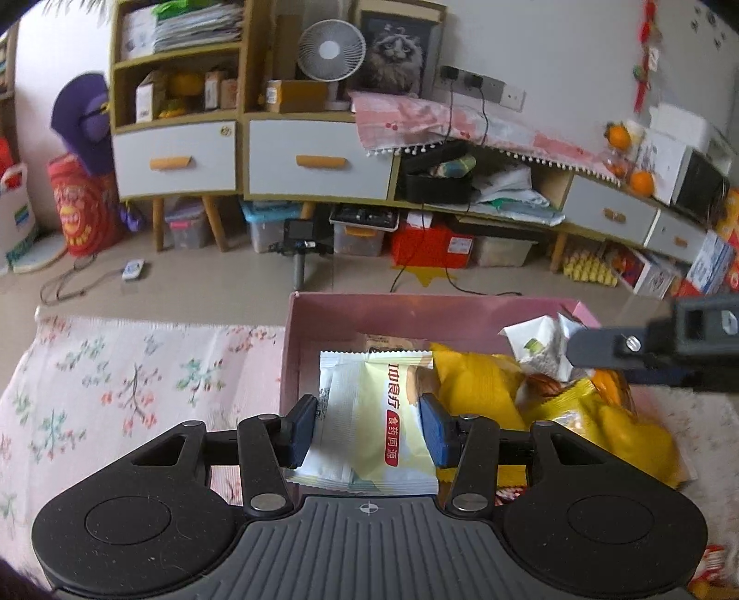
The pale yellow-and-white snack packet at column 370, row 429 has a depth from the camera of 0.13 metres.
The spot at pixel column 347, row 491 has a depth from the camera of 0.12 metres.
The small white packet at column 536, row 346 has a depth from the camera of 0.22 metres.
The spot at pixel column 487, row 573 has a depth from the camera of 0.04 metres.
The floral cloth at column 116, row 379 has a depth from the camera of 0.20 metres.
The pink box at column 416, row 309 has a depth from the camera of 0.25 metres.
